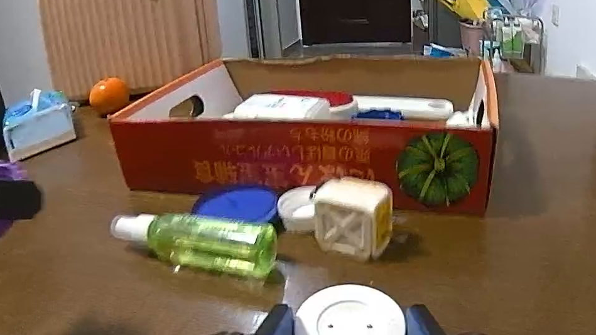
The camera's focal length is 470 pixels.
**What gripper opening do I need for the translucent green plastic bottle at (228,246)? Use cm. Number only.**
3.5

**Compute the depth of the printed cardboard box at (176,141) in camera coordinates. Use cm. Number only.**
36.5

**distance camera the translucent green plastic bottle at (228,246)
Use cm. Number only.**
28.0

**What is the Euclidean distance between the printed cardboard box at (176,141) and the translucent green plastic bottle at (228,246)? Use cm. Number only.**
13.4

